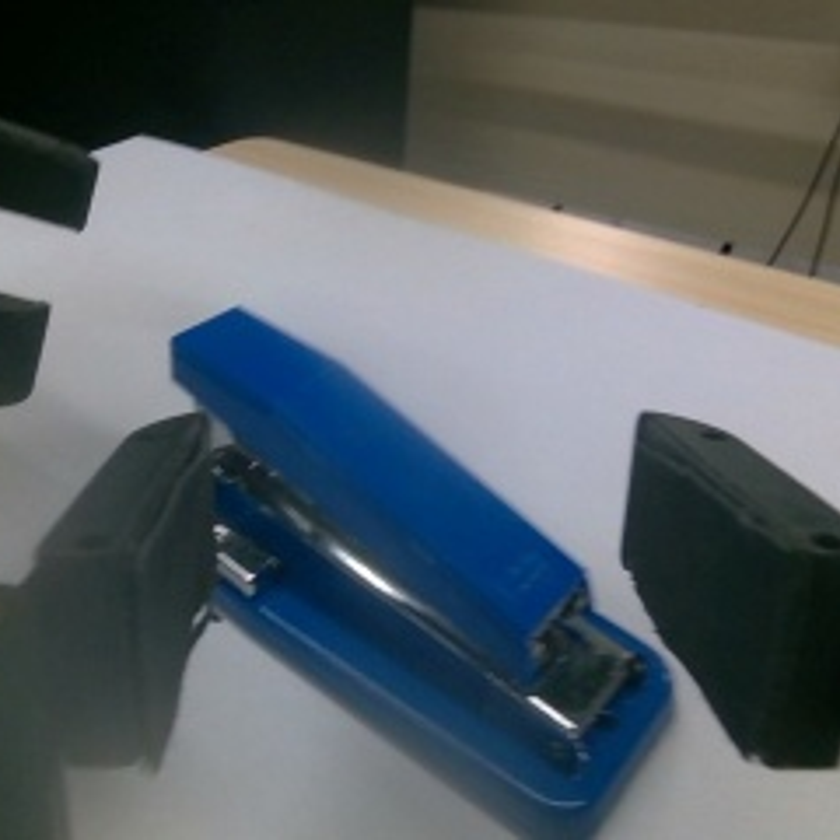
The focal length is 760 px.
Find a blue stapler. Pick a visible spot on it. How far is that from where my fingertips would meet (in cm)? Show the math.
Where the fingertips would meet: pixel (412, 477), depth ≈ 11.2 cm
Blue stapler: pixel (397, 586), depth ≈ 16.4 cm
Ahead = object depth - fingertip depth = 16.4 - 11.2 = 5.2 cm
Right of the fingertips ≈ 0.1 cm
Down from the fingertips ≈ 2.7 cm
Total distance = sqrt(ahead^2 + right^2 + down^2) = sqrt(5.2^2 + 0.1^2 + 2.7^2) = 5.9 cm
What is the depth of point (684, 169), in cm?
128.4
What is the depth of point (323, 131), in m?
1.088
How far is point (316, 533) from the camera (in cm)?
17.8
